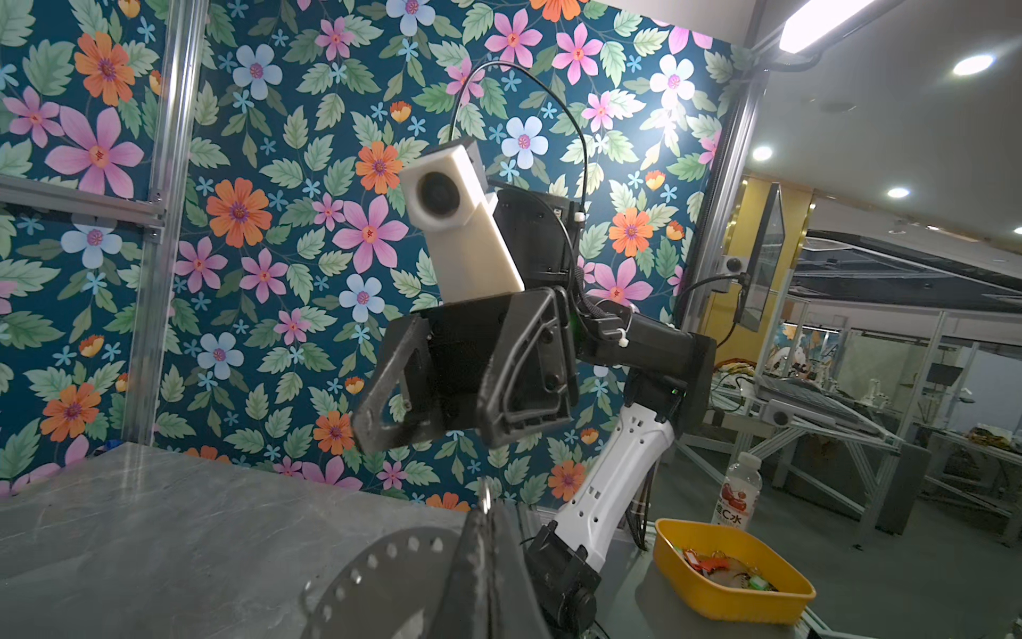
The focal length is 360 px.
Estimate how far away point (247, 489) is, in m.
0.613
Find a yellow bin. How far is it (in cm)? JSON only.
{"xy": [718, 602], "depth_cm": 56.4}
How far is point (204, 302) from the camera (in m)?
0.697
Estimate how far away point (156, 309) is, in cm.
67.6
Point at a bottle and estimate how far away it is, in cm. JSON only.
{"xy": [743, 482], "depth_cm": 77.4}
